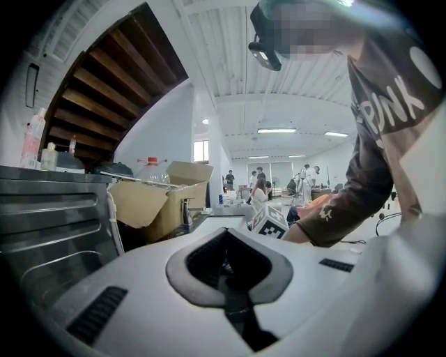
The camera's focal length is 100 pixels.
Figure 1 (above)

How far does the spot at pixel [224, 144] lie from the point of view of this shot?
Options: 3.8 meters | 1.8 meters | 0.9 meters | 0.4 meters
3.8 meters

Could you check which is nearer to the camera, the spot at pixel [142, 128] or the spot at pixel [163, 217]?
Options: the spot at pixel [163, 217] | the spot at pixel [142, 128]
the spot at pixel [163, 217]

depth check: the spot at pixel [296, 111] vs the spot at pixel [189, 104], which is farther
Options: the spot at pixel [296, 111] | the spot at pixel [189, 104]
the spot at pixel [296, 111]

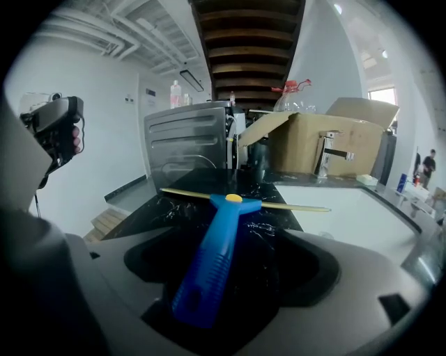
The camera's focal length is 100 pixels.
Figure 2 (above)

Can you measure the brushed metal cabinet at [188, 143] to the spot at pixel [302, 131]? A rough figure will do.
0.5 meters

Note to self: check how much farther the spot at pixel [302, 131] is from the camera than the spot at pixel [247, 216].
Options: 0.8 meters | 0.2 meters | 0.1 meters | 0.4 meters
0.2 meters

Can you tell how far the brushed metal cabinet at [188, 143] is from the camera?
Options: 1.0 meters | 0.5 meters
0.5 meters

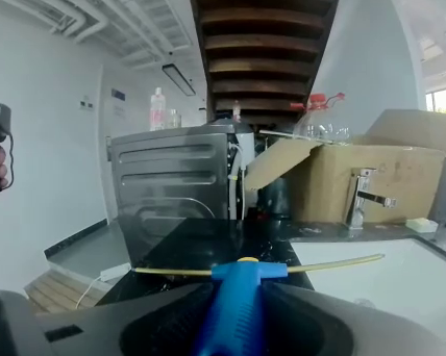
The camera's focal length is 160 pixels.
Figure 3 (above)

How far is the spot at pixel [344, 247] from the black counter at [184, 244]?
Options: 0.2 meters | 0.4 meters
0.4 meters

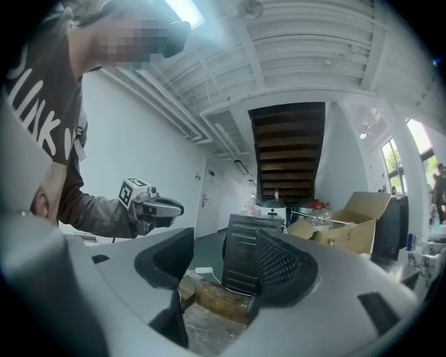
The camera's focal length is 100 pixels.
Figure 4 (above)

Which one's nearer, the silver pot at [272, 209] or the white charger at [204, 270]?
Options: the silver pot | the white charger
the white charger

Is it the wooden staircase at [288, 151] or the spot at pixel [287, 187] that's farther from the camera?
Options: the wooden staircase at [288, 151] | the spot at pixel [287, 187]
the spot at pixel [287, 187]

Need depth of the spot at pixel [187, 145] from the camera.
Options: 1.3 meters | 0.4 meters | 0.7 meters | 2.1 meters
2.1 meters

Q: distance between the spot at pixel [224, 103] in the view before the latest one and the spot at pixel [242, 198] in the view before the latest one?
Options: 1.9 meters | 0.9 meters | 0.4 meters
1.9 meters

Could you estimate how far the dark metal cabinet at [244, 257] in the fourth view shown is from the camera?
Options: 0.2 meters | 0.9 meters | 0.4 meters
0.9 meters

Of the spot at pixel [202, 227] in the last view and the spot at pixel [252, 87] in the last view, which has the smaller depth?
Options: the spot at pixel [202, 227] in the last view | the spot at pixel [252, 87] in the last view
the spot at pixel [252, 87] in the last view

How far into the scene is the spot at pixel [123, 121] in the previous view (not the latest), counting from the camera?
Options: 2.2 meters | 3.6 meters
2.2 meters

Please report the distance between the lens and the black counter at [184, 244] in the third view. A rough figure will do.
0.3 meters

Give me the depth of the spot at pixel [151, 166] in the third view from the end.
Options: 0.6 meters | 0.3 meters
0.6 meters

